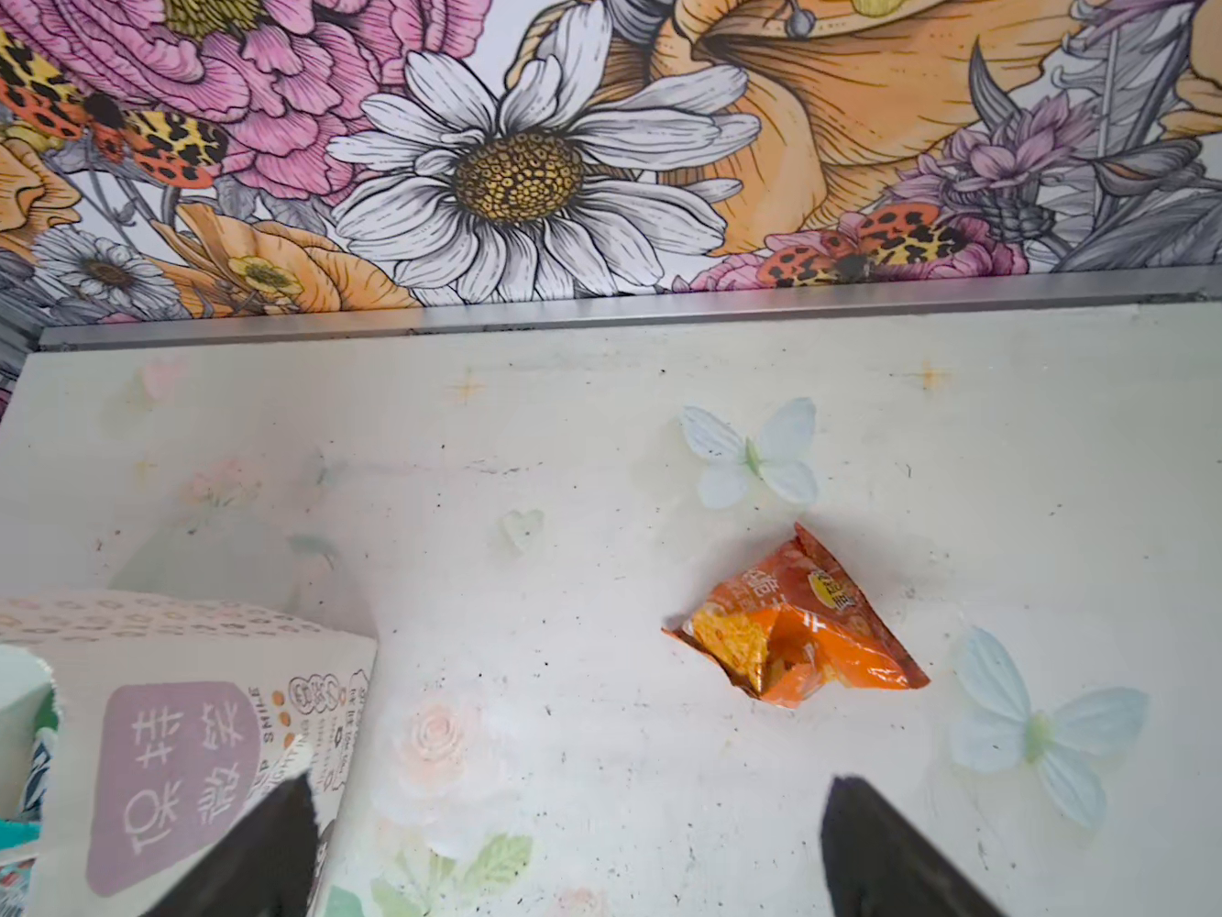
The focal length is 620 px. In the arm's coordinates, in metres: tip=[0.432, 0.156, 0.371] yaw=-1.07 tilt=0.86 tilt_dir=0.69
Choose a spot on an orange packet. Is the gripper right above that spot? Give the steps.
Orange packet: pixel (803, 633)
Where the gripper would land: (670, 741)
Gap right in the picture ≈ 0.084 m
Gap up in the picture ≈ 0.056 m
Picture right, in the arm's axes = (cos(yaw), sin(yaw)) = (cos(-1.07), sin(-1.07)) = (0.480, -0.877)
Picture up, in the arm's axes = (-sin(yaw), cos(yaw)) = (0.877, 0.480)
Move = gap right * picture right + gap up * picture up = 0.084 * (0.480, -0.877) + 0.056 * (0.877, 0.480) = (0.089, -0.047) m
New position = tip + move = (0.432, 0.156) + (0.089, -0.047) = (0.521, 0.109) m
Distance to move = sqrt(0.089^2 + (-0.047)^2) = 0.101 m
Lined up (within 0.02 m)? 0.101 >= 0.02, so no
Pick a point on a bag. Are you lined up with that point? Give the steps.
Bag: pixel (184, 738)
Where the gripper would land: (670, 741)
Gap right in the picture ≈ -0.204 m
Gap up in the picture ≈ 0.007 m
Picture right, in the arm's axes = (cos(yaw), sin(yaw)) = (cos(-1.07), sin(-1.07)) = (0.480, -0.877)
Picture up, in the arm's axes = (-sin(yaw), cos(yaw)) = (0.877, 0.480)
Move = gap right * picture right + gap up * picture up = -0.204 * (0.480, -0.877) + 0.007 * (0.877, 0.480) = (-0.092, 0.182) m
New position = tip + move = (0.432, 0.156) + (-0.092, 0.182) = (0.340, 0.338) m
Distance to move = sqrt((-0.092)^2 + 0.182^2) = 0.204 m
Lined up (within 0.02 m)? 0.204 >= 0.02, so no
